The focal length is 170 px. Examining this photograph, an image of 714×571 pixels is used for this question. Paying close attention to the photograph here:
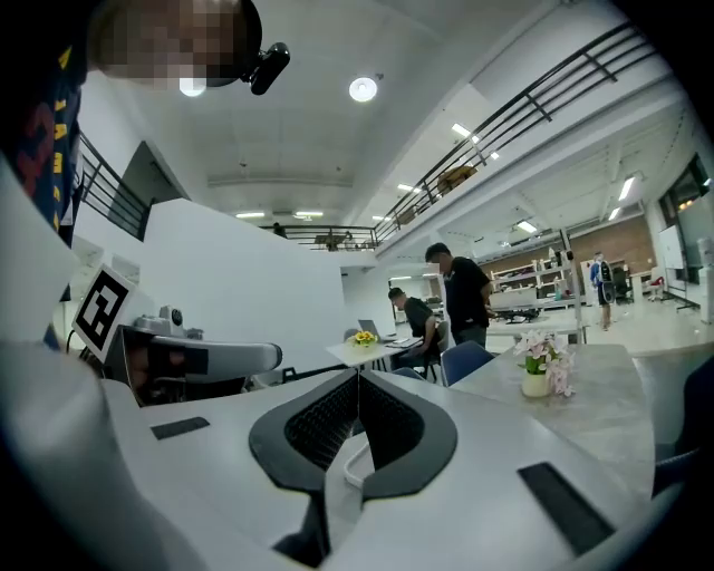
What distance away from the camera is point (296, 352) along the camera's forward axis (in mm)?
2140

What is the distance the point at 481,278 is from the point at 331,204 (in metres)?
6.060

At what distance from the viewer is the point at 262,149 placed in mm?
3250

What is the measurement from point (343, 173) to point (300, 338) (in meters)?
5.034

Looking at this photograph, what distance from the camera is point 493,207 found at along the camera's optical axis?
91.21 inches

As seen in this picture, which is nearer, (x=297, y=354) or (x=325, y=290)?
(x=297, y=354)

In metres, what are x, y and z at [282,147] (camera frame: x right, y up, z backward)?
(-1.939, 3.618, -3.369)

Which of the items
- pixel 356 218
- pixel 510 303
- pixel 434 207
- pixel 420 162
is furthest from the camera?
pixel 356 218

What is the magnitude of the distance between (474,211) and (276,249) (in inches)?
129.15

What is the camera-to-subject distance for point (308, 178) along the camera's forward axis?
465.6 cm

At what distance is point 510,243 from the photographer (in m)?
2.070

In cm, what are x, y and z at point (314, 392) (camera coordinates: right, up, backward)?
(-2.2, -5.0, -7.3)

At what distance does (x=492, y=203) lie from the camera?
2.103 meters

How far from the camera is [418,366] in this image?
155.4cm

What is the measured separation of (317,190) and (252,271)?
14.007 ft

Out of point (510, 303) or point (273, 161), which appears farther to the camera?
point (273, 161)

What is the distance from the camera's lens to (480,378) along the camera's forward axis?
1.843ft

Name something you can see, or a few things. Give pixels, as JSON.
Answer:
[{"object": "pink flowers", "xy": [543, 363]}]
